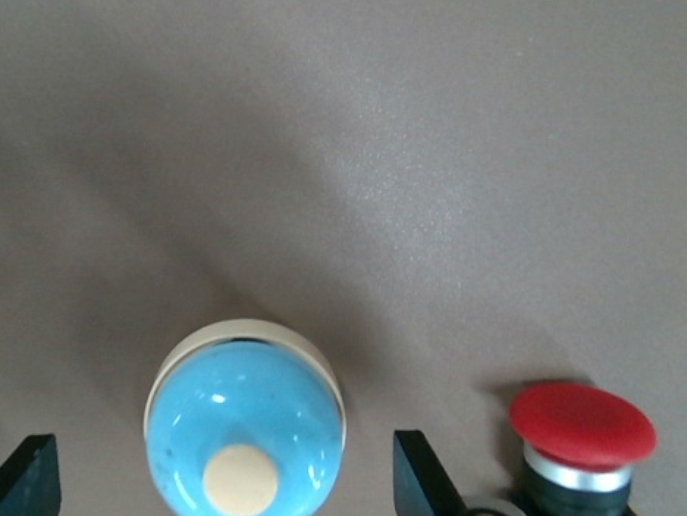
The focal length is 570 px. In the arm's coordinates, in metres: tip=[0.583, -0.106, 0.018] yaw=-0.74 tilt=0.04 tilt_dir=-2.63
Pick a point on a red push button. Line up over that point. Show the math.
Red push button: pixel (582, 438)
Going straight down, the gripper lands at: (225, 441)
Gap right in the image ≈ 0.100 m
Gap up in the image ≈ 0.002 m
Image right, in the arm's axes = (cos(yaw), sin(yaw)) = (cos(-0.74), sin(-0.74)) = (0.738, -0.674)
Image up, in the arm's axes = (-sin(yaw), cos(yaw)) = (0.674, 0.738)
Move = gap right × image right + gap up × image up = 0.100 × (0.738, -0.674) + 0.002 × (0.674, 0.738) = (0.075, -0.066) m
New position = tip + move = (0.583, -0.106) + (0.075, -0.066) = (0.658, -0.172) m
Distance to move = √(0.075² + (-0.066)²) = 0.100 m
Lined up already (within 0.02 m)? 0.100 ≥ 0.02, so no
